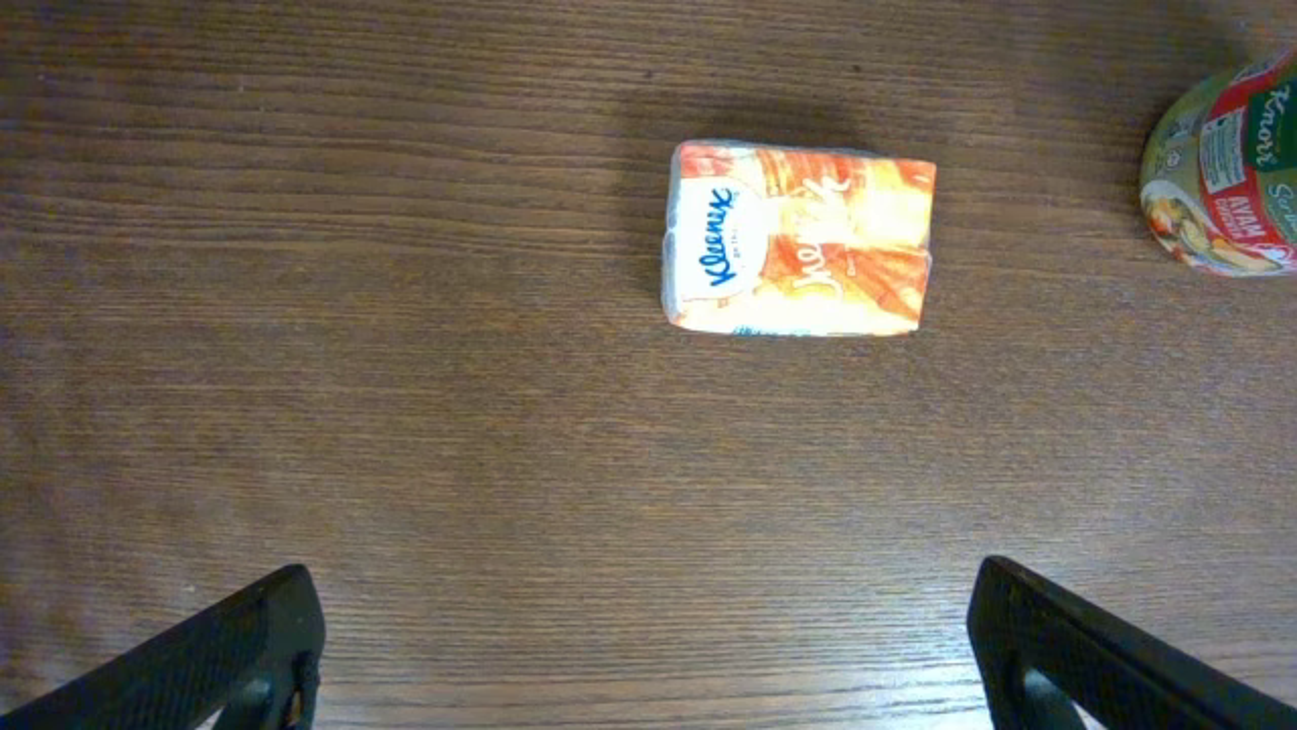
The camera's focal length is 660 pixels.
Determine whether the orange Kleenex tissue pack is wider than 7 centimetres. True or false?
False
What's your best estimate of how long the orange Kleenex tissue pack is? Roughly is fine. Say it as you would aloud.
Eight centimetres
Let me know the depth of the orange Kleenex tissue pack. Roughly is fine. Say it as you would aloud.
Nineteen centimetres
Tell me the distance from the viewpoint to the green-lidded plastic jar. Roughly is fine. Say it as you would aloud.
Nineteen centimetres
